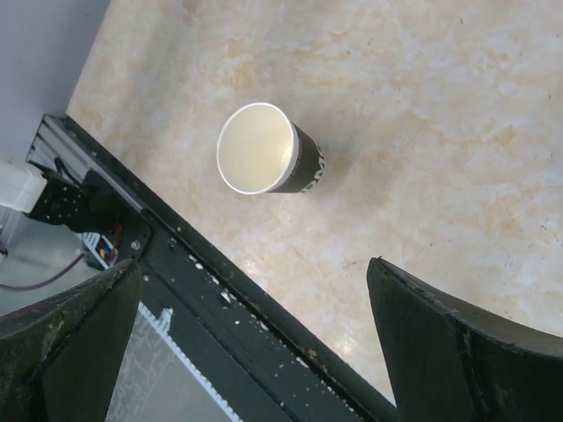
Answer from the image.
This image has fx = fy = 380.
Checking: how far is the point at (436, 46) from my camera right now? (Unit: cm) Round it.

40 cm

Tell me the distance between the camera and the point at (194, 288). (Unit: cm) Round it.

52 cm

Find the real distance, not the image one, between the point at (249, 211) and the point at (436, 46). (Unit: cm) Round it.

28 cm

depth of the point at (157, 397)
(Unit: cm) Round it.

53 cm

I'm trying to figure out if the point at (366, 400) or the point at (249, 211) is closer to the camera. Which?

the point at (366, 400)

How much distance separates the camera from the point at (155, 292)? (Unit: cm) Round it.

55 cm

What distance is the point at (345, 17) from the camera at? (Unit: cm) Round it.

45 cm

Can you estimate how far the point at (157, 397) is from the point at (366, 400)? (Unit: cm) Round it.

30 cm

